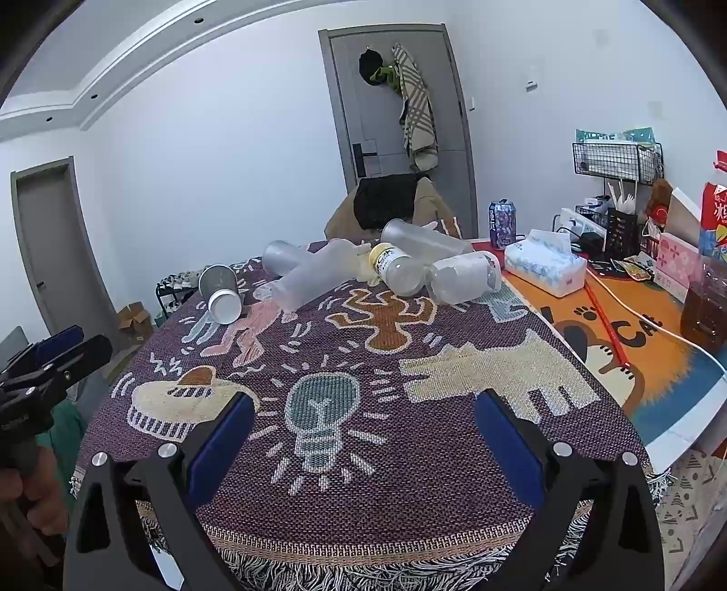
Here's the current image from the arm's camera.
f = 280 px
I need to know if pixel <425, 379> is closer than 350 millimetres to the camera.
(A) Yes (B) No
A
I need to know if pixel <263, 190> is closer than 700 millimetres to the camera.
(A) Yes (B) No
B
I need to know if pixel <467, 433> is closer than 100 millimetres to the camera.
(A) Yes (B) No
B
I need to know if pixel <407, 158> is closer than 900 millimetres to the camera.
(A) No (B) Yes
A
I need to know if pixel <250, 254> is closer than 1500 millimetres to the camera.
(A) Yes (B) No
B
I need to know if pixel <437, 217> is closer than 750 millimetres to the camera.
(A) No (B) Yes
A
